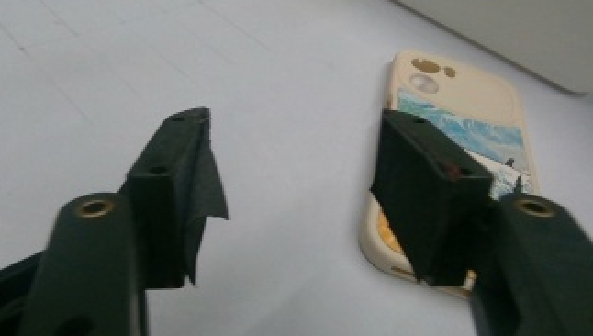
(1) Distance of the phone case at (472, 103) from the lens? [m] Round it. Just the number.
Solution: 0.24
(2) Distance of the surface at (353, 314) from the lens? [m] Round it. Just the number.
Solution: 0.15
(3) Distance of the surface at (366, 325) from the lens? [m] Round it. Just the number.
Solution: 0.15
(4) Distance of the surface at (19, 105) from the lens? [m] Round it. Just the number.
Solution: 0.18
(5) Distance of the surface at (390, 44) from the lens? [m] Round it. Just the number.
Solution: 0.29
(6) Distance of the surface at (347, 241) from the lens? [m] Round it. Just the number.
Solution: 0.17
